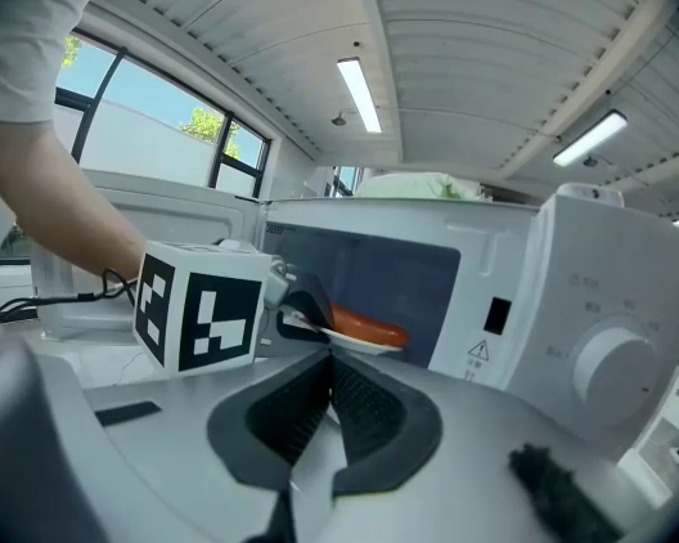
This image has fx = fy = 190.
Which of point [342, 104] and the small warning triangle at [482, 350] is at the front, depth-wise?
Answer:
the small warning triangle at [482, 350]
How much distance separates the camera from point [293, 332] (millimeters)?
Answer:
195 millimeters
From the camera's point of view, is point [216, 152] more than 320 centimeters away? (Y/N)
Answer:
N
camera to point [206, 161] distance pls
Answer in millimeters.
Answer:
2047 millimeters
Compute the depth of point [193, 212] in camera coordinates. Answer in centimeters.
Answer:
22 centimeters
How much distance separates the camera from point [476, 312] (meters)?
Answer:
0.11 meters
